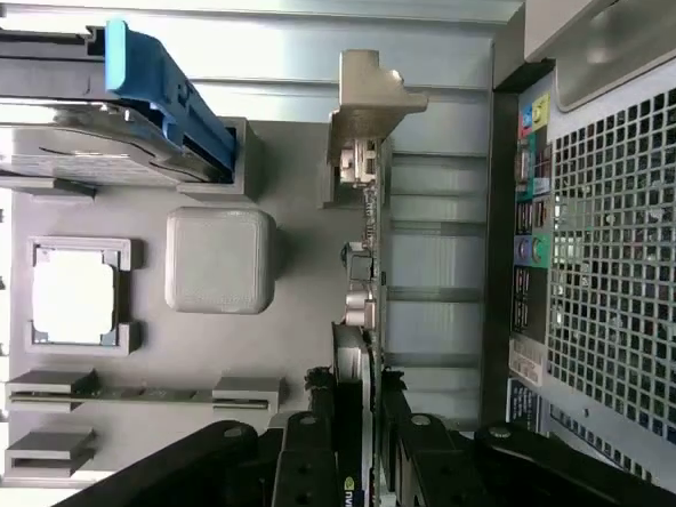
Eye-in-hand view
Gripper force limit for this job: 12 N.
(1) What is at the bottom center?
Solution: A black gripper
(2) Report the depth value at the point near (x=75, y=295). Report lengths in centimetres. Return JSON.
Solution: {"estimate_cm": 24.0}
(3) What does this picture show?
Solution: A black robot gripper holds a graphics card upright above a grey fixture with computer parts, next to a metal computer case.
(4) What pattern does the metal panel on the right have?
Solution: It has a grid of square holes.
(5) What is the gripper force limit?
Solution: The gripper force limit is 12 N.
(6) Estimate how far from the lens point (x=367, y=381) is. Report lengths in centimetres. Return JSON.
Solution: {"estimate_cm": 13.5}
